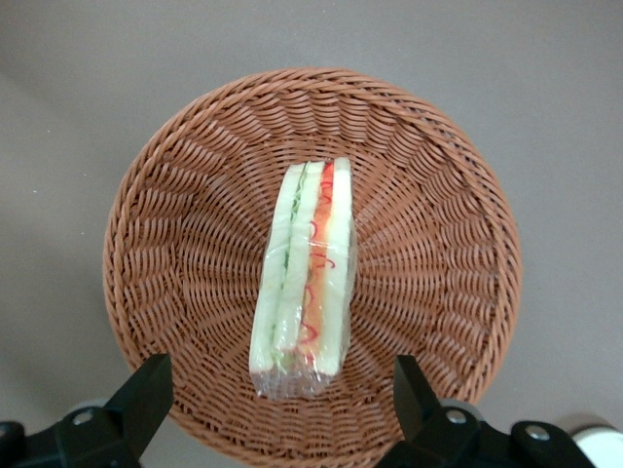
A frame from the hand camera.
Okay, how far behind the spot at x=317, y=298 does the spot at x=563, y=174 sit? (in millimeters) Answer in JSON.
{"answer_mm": 86}
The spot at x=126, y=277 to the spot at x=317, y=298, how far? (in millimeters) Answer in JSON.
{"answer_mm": 160}
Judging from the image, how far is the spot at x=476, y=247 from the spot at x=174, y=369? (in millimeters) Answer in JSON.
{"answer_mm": 247}
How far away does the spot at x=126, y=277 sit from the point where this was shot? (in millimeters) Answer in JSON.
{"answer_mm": 280}
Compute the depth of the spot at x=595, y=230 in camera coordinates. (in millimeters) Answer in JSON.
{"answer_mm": 298}
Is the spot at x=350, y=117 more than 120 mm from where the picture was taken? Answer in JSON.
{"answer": true}
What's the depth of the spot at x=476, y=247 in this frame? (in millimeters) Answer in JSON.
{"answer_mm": 265}
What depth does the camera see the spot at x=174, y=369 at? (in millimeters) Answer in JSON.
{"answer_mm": 299}
